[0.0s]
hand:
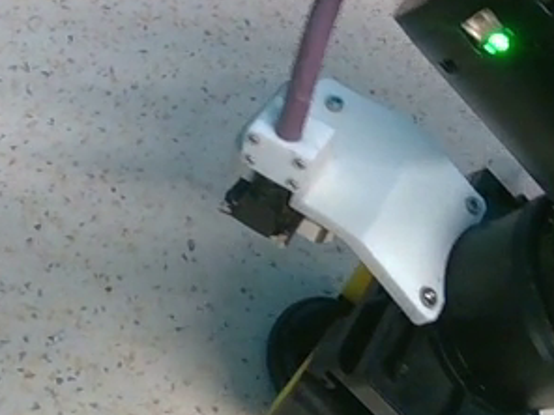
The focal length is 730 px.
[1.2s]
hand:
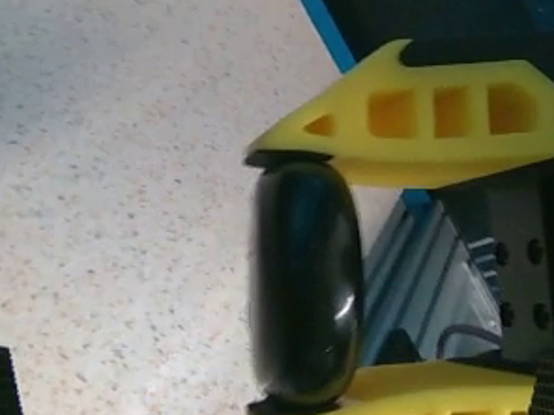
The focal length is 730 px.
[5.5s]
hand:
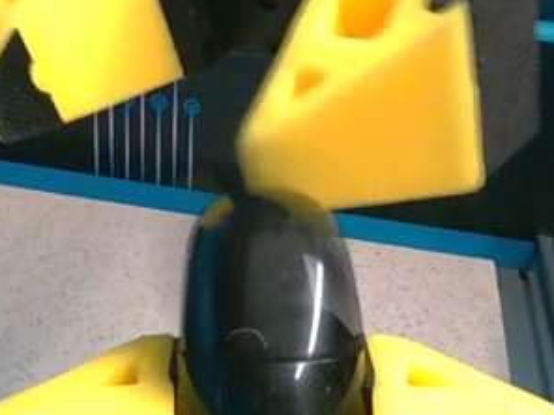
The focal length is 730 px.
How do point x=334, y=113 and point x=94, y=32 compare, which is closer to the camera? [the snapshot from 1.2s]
Point x=334, y=113
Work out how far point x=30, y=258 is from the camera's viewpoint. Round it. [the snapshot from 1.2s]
14 inches
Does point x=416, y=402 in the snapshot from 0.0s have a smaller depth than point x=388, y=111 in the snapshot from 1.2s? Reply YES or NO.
NO
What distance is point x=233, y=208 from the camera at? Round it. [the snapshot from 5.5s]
3 inches
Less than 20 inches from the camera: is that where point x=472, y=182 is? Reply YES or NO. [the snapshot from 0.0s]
YES
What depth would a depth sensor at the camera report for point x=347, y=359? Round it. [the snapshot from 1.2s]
5 inches
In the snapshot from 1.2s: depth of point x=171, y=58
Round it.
19 inches
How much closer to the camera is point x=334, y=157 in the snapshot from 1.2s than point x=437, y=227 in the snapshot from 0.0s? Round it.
3 inches
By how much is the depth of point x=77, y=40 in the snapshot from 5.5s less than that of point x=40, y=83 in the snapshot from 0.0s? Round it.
7 inches
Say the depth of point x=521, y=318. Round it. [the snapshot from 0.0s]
8 inches
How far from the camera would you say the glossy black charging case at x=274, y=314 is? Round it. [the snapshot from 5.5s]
3 inches
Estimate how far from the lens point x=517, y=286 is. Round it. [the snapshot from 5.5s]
27 inches
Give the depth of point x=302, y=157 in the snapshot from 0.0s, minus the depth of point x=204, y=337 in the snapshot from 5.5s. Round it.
5 inches
